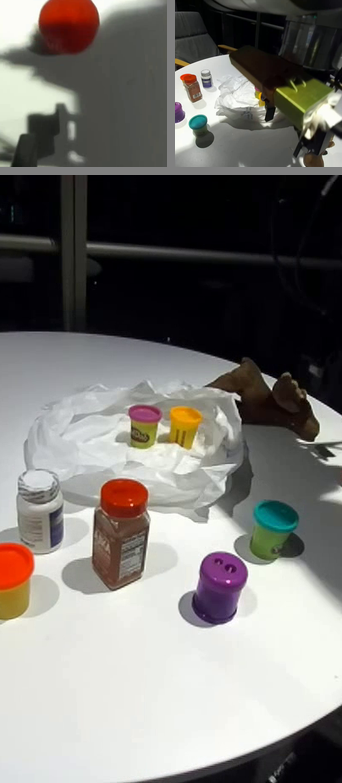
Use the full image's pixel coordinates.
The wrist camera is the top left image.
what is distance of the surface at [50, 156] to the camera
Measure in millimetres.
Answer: About 300 mm
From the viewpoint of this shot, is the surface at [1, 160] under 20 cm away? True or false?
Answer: False
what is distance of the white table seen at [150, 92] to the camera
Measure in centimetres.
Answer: About 29.1 cm
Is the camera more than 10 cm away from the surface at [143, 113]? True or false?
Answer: True
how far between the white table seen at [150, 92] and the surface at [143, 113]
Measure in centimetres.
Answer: About 1.9 cm
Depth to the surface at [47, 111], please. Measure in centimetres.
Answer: About 29.2 cm
